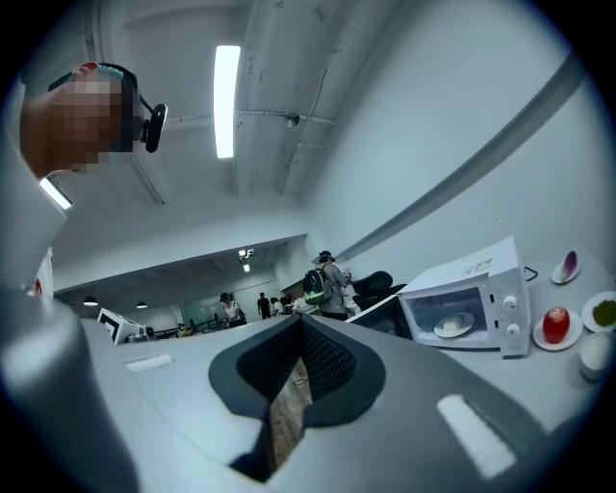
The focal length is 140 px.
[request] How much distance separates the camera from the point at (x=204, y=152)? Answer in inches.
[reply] approximately 69.6 inches
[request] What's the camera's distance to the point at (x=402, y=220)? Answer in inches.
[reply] approximately 57.1 inches
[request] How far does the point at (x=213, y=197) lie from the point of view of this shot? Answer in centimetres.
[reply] approximately 251.5 centimetres
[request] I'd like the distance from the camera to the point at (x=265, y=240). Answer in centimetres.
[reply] approximately 261.5 centimetres
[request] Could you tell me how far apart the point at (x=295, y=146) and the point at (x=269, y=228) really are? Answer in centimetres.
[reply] approximately 151.6 centimetres
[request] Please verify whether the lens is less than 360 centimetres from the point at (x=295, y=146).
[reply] yep
